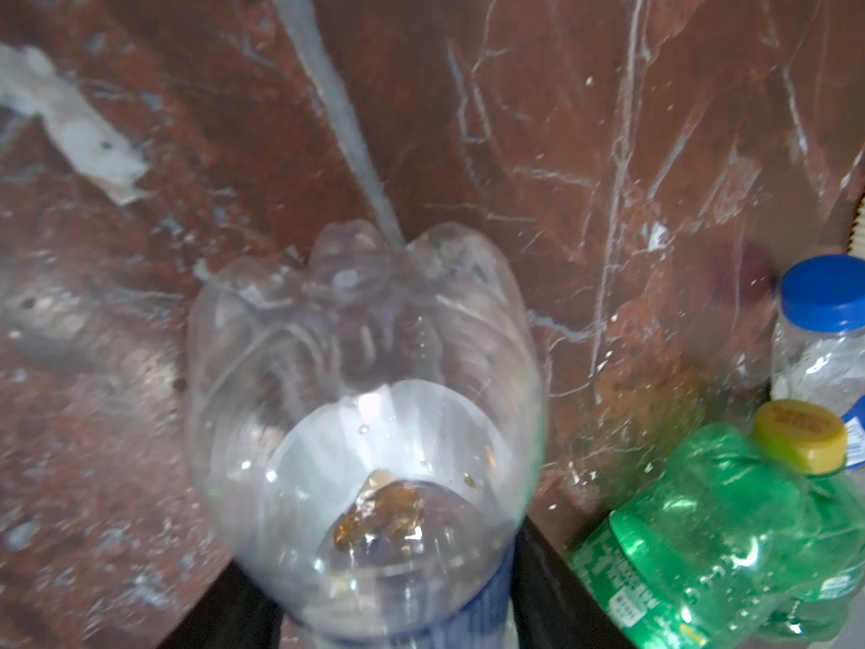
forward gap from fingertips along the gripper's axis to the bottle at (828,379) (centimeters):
8.6
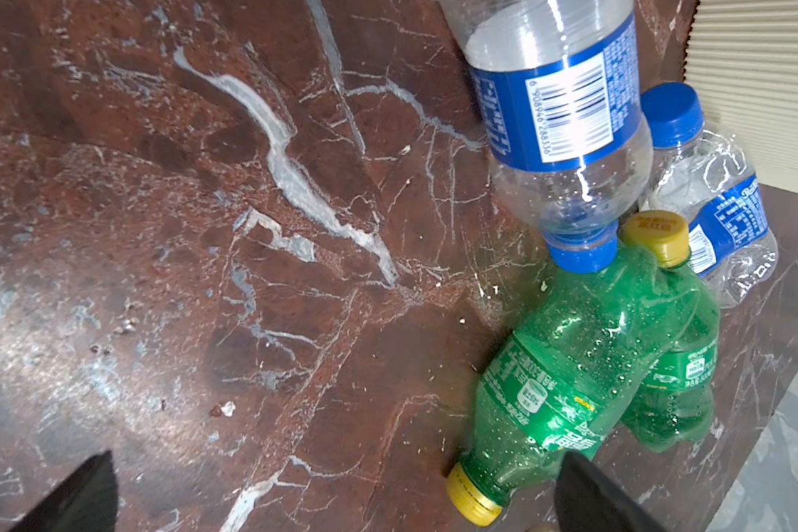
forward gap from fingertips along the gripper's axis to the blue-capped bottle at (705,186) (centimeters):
19.3
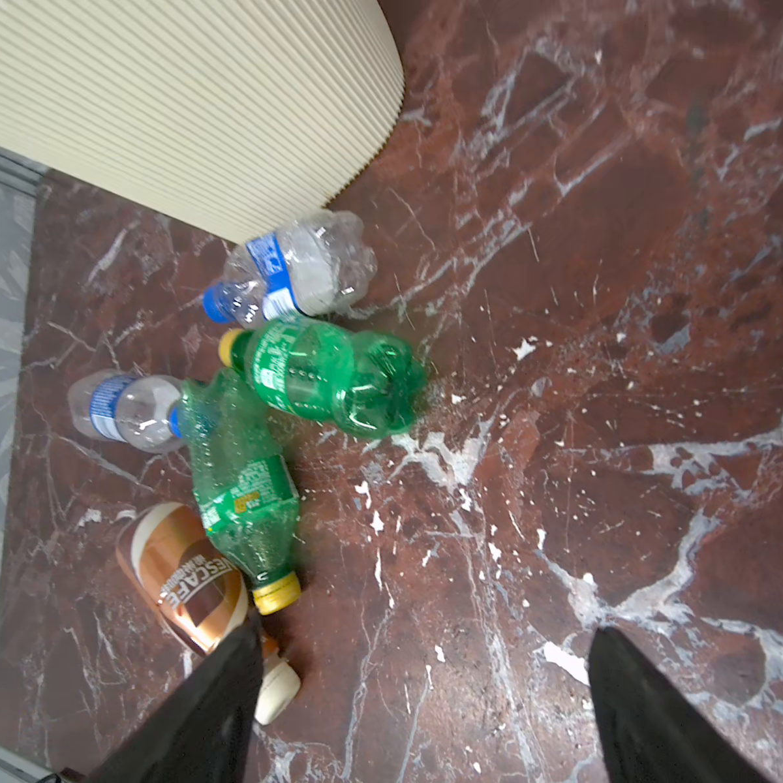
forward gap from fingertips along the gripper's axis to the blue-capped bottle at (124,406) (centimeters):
25.8
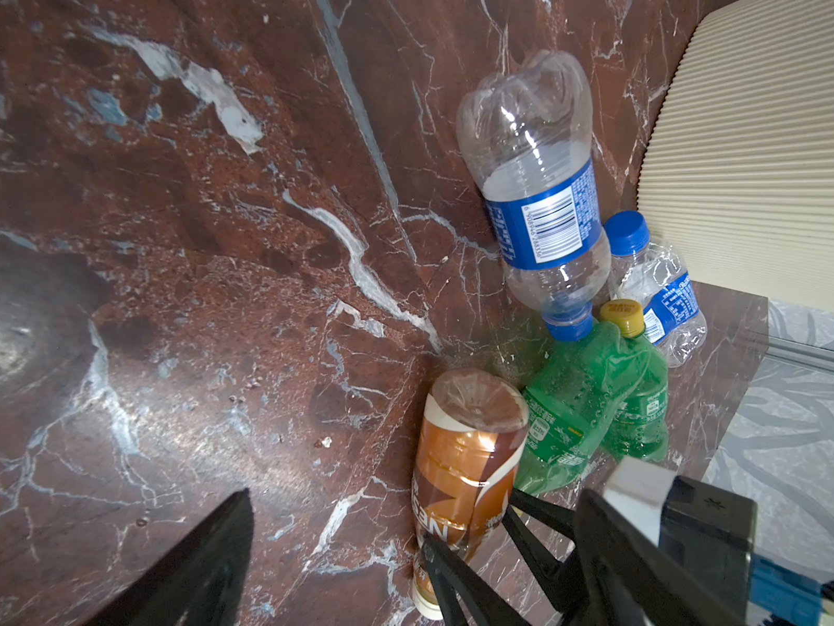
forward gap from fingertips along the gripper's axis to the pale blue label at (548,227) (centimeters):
11.7
